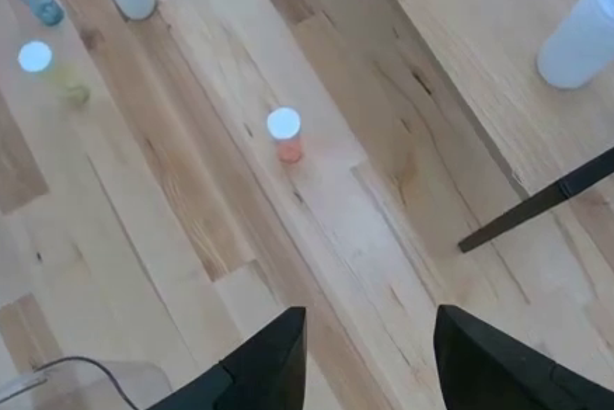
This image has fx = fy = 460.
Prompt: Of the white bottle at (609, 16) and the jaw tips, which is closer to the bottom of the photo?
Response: the jaw tips

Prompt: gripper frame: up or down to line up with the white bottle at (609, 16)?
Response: up

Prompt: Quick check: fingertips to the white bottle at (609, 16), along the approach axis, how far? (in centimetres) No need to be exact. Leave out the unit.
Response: 14

